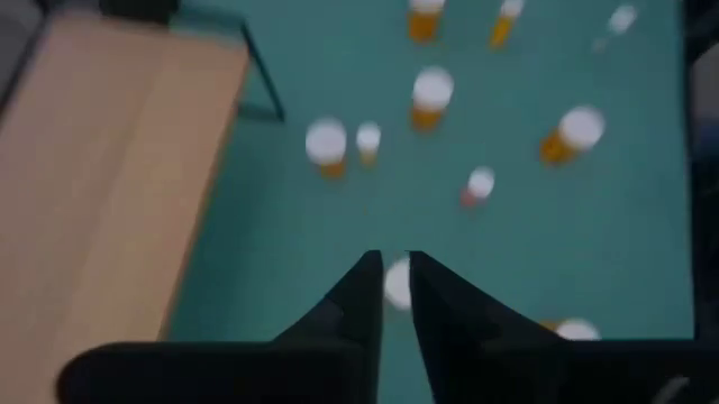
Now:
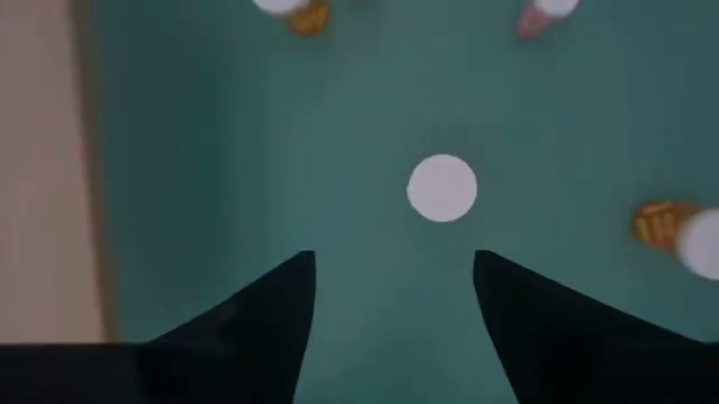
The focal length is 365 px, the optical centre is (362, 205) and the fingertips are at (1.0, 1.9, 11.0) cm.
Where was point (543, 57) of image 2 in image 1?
[472, 219]
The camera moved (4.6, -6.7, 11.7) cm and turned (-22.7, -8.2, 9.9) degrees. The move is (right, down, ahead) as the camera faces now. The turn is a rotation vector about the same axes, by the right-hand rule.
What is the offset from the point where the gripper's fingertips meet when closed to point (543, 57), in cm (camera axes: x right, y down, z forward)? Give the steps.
In image 1: (472, 219)
Lens distortion: small, but the parallax is too slight for a reliable depth
Depth by eye ~ 26.8 cm
Right of the camera ~ 13.4 cm
Down from the camera ~ -11.0 cm
Offset = (right, down, depth) - fingertips = (13.4, -11.0, 26.8) - (1.0, 1.9, 11.0) = (12.4, -12.9, 15.8) cm
Would closing now pinch that exact spot? no
